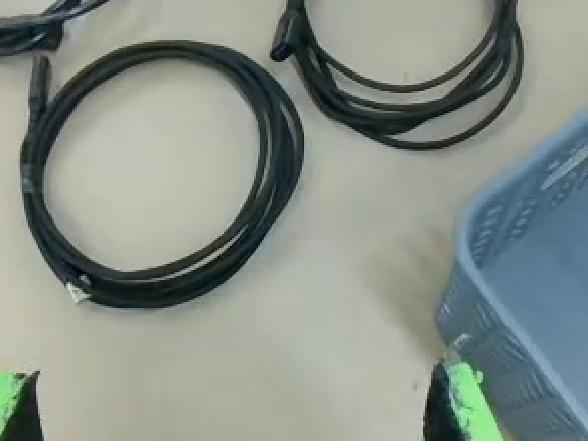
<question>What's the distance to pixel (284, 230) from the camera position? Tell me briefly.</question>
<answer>40.8 cm.</answer>
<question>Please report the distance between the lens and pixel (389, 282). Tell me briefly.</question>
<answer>Depth: 39.6 cm.</answer>
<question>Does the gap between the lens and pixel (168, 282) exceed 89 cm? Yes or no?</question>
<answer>No.</answer>
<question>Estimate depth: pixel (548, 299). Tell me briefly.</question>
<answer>It's about 38.6 cm away.</answer>
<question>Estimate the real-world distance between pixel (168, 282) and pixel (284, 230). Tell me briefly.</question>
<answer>Somewhere around 7.2 cm.</answer>
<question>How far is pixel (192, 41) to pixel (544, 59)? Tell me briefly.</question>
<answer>approx 22.7 cm</answer>
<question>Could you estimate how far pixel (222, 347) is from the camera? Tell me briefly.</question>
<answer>38.7 cm, roughly.</answer>
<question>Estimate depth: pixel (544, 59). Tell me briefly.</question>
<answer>I'd estimate 44.1 cm.</answer>
